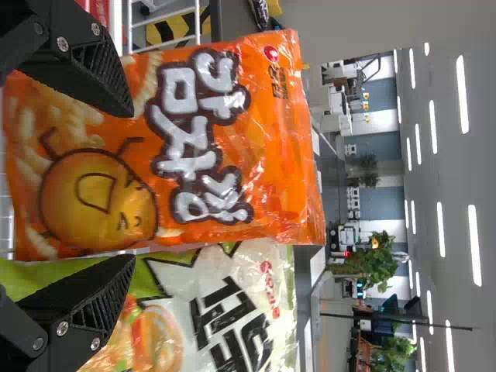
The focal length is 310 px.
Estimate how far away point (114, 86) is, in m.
0.141
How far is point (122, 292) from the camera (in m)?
0.148
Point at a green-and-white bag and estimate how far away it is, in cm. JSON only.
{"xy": [249, 309], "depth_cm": 21.9}
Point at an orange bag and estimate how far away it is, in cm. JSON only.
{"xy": [225, 140], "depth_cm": 20.2}
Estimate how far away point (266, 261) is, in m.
0.239
